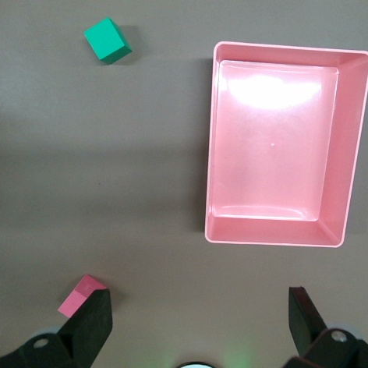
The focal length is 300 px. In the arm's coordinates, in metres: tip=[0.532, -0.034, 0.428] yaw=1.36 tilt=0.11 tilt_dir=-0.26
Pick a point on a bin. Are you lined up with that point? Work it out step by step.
Bin: pixel (354, 150)
Going straight down, the gripper lands at: (213, 167)
Error right in the image ≈ 0.236 m
Error up in the image ≈ 0.033 m
Image right, in the arm's axes = (cos(yaw), sin(yaw)) = (cos(1.36), sin(1.36)) = (0.209, 0.978)
Image up, in the arm's axes = (-sin(yaw), cos(yaw)) = (-0.978, 0.209)
Move = error right × image right + error up × image up = 0.236 × (0.209, 0.978) + 0.033 × (-0.978, 0.209) = (0.017, 0.238) m
Goal = tip + move = (0.532, -0.034) + (0.017, 0.238) = (0.549, 0.204) m
Distance to move = √(0.017² + 0.238²) = 0.239 m
Lined up (within 0.02 m)? 0.239 ≥ 0.02, so no
